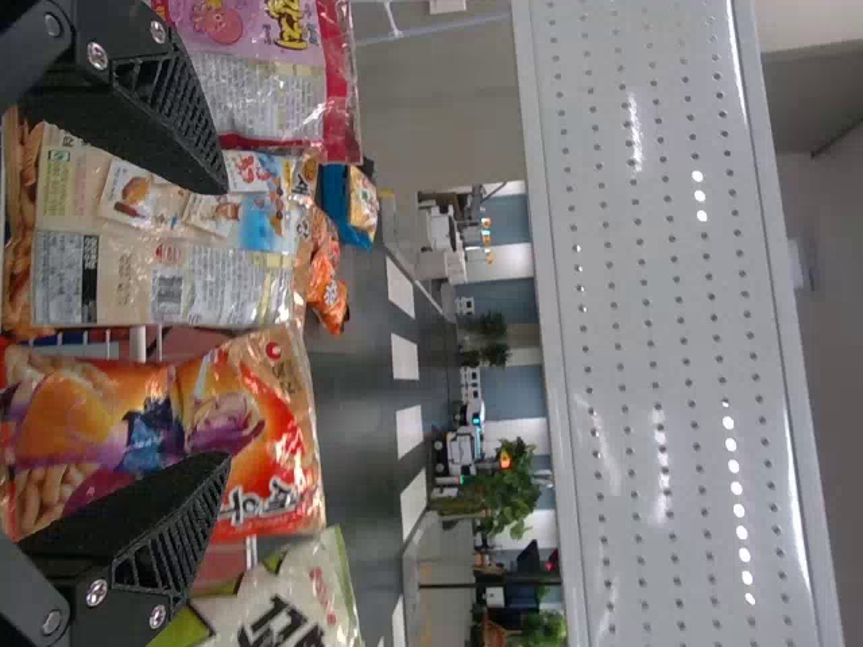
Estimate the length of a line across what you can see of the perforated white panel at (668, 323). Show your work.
Real size ≈ 19.1 cm
Opposite edges: (541, 336), (796, 312)
Size in the image = sqrt((796 - 541)^2 + (336 - 312)^2) = 256 px
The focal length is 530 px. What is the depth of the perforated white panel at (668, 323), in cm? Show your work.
Depth = focal length * real size / size in the image = 530 * 19.1 / 256 = 39.5 cm
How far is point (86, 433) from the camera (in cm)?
31.9
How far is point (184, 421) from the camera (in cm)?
35.3
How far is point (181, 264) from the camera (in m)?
0.370
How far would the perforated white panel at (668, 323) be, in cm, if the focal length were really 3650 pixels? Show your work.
Depth = focal length * real size / size in the image = 3650 * 19.1 / 256 = 272.3 cm
